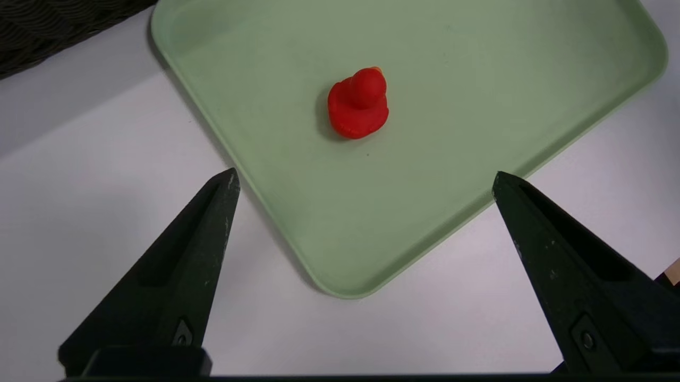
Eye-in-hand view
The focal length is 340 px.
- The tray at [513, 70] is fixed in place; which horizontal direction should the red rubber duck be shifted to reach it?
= right
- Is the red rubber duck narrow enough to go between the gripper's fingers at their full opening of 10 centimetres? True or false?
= true
